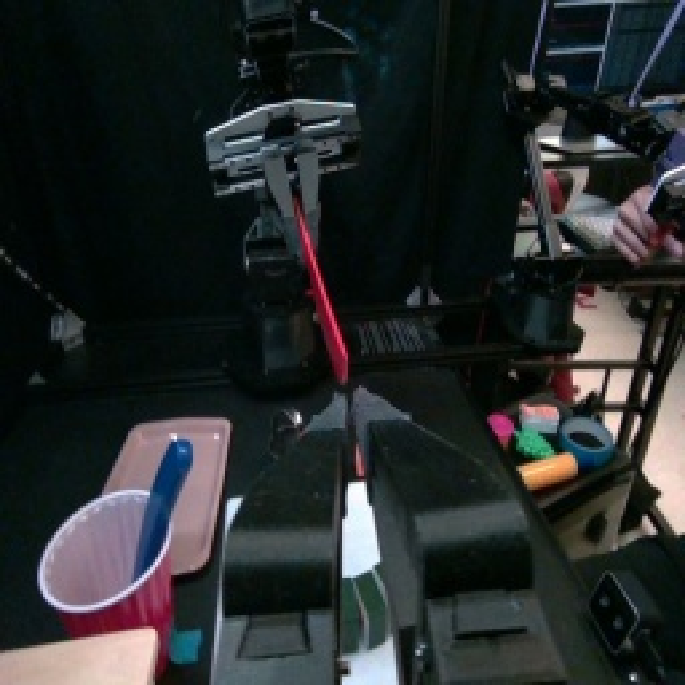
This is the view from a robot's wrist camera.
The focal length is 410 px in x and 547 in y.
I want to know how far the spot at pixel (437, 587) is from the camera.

0.070m

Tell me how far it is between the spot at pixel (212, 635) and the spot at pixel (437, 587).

0.376m

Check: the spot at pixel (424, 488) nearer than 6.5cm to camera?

no

